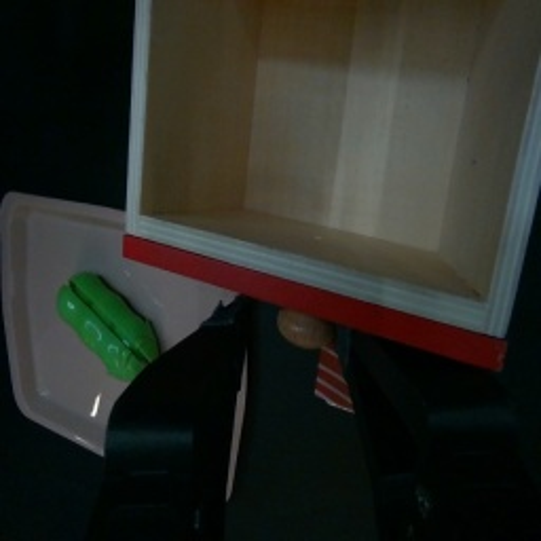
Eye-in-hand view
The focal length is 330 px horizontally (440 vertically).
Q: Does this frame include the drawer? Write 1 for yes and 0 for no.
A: 1
